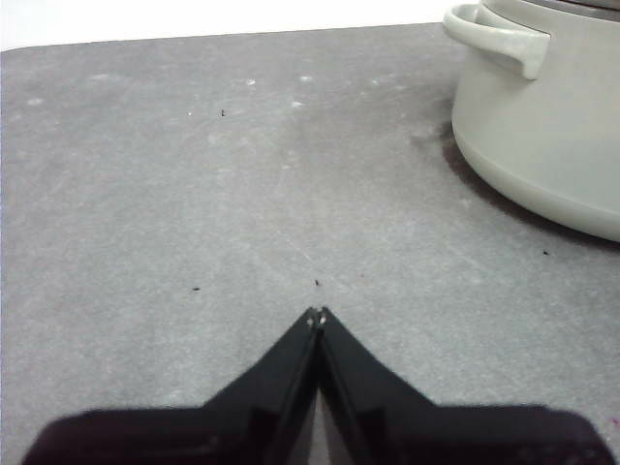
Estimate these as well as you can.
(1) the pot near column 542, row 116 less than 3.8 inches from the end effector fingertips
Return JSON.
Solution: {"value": false}
